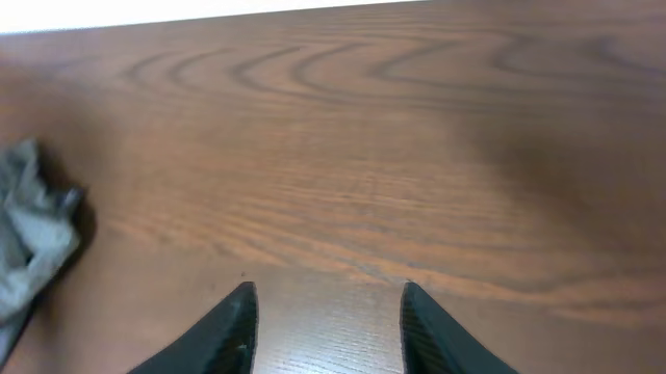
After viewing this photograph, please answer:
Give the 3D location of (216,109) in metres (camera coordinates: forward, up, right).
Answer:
(0.460, 0.104, -0.154)

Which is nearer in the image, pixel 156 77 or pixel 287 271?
pixel 287 271

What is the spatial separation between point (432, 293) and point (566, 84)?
9.93 inches

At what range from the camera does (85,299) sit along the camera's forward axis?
0.43 meters

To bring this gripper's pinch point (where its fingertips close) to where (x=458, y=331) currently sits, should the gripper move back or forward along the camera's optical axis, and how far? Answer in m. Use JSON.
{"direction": "back", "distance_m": 0.028}

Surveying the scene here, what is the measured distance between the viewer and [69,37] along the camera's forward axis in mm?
609

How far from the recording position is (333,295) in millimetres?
344

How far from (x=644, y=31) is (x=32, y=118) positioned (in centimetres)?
85.2

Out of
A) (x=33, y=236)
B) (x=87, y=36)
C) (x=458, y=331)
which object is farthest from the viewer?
(x=87, y=36)

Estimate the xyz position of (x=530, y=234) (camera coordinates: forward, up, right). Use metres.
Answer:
(0.311, -0.045, 0.185)

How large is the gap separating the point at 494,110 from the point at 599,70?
10.7 cm

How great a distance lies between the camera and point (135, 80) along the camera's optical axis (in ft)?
1.72

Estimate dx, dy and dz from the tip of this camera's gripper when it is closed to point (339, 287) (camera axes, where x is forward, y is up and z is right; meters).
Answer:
(0.249, -0.069, 0.010)

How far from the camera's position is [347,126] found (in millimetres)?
396

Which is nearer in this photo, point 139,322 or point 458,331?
point 458,331

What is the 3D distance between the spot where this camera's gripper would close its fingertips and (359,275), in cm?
25.6

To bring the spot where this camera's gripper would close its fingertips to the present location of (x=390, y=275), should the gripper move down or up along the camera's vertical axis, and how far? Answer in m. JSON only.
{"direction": "down", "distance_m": 0.055}

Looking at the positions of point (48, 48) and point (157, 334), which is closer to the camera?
point (157, 334)

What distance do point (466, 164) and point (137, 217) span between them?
0.41m

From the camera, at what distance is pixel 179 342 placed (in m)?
0.06

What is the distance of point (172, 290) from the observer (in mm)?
397

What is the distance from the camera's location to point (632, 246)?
0.939 ft

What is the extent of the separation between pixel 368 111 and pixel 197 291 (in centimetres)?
28.8

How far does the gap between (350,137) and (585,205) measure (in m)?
0.24

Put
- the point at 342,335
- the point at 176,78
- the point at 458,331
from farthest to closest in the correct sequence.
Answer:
the point at 176,78 → the point at 342,335 → the point at 458,331

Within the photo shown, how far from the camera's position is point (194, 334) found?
0.07m

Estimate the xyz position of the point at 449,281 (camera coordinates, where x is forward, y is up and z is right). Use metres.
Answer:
(0.318, -0.090, 0.112)
